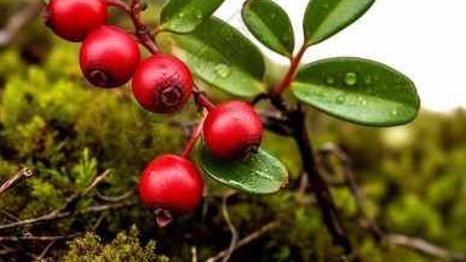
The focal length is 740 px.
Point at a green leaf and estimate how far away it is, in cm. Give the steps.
Position in the image: (357, 91)
Edge pixels: (294, 78), (419, 104)
Span in the image = sqrt((419 - 294)^2 + (104 - 78)^2) = 128 px
True span: about 1.7 cm
Depth = focal length * true span / span in the image = 740 * 1.7 / 128 = 9.8 cm
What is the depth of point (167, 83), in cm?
8.3
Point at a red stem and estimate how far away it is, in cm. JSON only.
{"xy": [291, 70], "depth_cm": 10.1}
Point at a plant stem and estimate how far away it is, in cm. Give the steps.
Position in the image: (318, 181)
Edge pixels: (293, 113), (346, 254)
Span in the image = sqrt((346 - 293)^2 + (254 - 113)^2) = 151 px
True span: about 2.2 cm
Depth = focal length * true span / span in the image = 740 * 2.2 / 151 = 10.8 cm
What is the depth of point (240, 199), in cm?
11.3
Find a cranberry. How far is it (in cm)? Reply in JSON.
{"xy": [171, 187], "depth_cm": 8.3}
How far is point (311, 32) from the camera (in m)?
0.100
